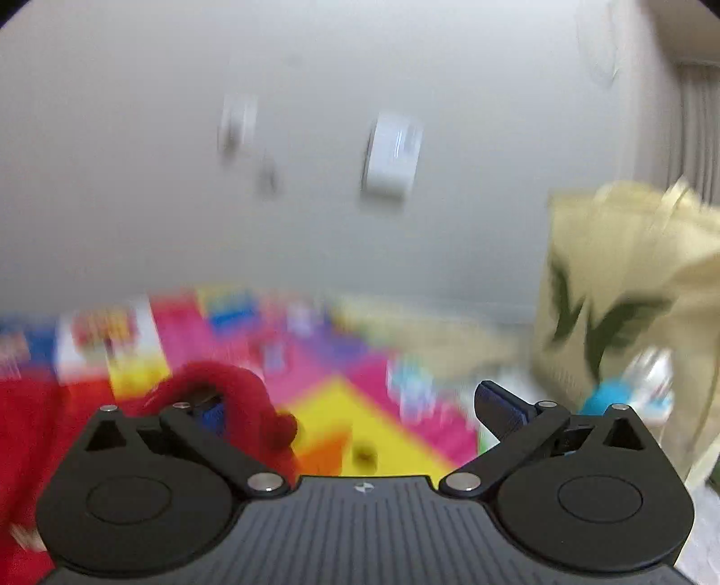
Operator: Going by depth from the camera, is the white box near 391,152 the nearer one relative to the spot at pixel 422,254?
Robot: yep
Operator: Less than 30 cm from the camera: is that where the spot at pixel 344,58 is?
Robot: nope
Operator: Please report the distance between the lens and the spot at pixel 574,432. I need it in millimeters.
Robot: 75 mm, roughly.
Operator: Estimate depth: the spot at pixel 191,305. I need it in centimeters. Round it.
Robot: Close to 56 cm.
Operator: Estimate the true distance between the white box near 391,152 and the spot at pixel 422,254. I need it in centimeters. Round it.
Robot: It's about 31 cm.
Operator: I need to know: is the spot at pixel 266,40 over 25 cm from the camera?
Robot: yep
